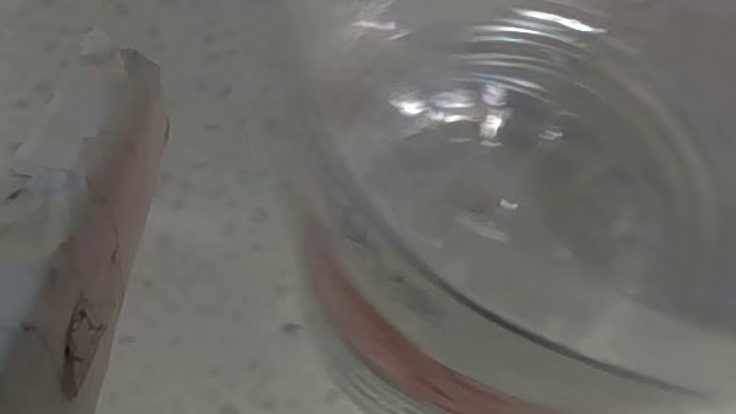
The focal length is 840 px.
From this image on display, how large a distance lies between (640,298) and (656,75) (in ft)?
0.136

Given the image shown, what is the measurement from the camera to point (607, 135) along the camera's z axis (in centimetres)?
14.9

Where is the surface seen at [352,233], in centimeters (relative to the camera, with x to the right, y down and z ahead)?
(-0.2, 0.4, 14.6)

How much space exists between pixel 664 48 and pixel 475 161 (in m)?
0.043

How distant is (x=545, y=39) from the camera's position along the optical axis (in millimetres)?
154

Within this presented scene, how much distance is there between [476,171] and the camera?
0.488ft

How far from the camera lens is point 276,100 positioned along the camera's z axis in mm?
169

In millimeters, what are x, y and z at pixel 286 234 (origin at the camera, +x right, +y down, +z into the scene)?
(-15, 5, 161)

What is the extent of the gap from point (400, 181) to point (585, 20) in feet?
0.156

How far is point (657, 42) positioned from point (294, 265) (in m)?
0.081

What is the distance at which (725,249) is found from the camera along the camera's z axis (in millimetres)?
147

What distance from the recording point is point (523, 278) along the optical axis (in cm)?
14.6

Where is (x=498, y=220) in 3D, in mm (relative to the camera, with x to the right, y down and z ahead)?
(23, 2, 148)

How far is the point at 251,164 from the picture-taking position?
16.7 cm

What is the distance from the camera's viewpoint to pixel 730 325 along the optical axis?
14.7 cm

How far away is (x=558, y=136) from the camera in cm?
15.0
